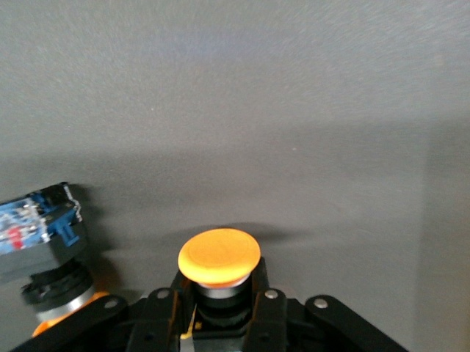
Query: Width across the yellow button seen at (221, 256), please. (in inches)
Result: 1.5 inches.
